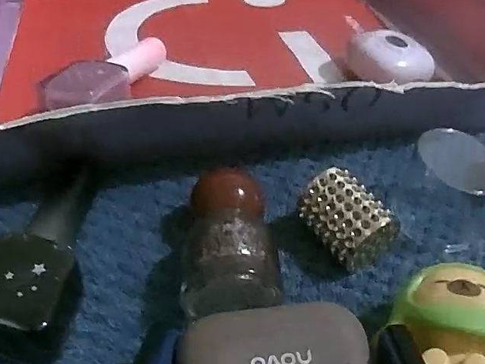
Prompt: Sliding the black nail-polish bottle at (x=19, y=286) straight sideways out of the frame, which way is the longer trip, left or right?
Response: right

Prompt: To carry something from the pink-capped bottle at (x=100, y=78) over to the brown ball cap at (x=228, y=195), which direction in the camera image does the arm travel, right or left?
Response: right

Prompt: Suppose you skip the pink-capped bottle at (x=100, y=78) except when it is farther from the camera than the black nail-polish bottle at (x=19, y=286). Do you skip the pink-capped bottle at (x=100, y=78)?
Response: no

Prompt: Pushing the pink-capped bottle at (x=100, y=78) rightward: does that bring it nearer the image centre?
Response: yes

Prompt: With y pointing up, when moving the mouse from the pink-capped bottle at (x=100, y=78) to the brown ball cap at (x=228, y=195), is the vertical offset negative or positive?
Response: negative

